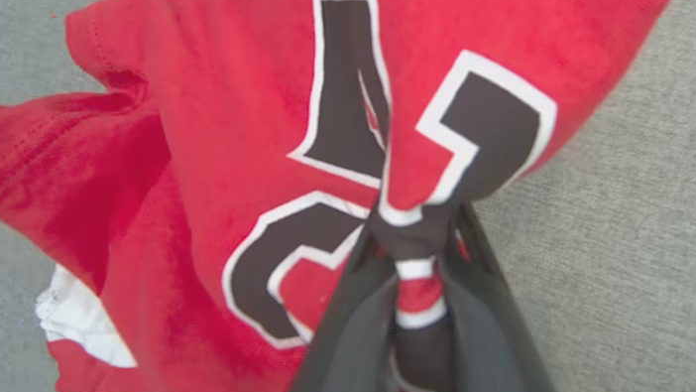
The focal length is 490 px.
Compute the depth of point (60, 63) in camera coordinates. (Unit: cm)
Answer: 26.0 cm.
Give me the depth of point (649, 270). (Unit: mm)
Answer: Around 150 mm.
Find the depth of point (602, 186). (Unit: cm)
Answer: Around 15.8 cm.
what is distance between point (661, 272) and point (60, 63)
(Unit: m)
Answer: About 0.288 m apart.
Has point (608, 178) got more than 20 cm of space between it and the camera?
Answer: No
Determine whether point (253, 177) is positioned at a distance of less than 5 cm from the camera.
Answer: No
